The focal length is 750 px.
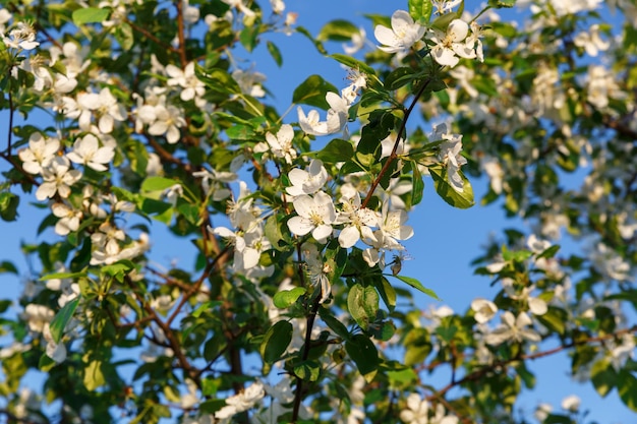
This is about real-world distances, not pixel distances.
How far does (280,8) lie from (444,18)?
5.11ft

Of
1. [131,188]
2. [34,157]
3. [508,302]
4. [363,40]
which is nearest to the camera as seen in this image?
[34,157]

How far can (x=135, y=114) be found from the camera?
2887 millimetres

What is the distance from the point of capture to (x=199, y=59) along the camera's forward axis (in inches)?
121

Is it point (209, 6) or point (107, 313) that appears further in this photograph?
point (209, 6)

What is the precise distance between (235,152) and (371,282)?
783mm

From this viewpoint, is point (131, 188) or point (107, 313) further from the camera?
point (131, 188)

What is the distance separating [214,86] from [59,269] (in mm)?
1000

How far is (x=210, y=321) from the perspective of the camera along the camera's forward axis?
2449mm

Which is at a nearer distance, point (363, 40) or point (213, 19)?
point (213, 19)

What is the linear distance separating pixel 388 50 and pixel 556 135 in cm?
317

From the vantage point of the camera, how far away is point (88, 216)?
252 cm

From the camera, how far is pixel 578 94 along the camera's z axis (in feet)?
14.1

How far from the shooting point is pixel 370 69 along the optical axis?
1.68m

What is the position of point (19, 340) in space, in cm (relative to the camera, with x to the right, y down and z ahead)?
(-130, 56, 325)

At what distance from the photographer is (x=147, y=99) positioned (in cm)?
289

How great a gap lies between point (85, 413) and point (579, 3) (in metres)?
3.46

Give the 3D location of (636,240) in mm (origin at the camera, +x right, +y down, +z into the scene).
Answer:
(2164, 194, 5094)

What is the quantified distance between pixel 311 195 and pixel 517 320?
1438 mm

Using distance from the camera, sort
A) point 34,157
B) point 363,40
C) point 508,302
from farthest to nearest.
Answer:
point 363,40, point 508,302, point 34,157

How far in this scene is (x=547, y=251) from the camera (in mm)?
2672

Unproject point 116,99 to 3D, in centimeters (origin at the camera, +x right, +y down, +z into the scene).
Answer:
(-75, -42, 278)

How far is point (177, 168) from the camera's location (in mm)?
3219
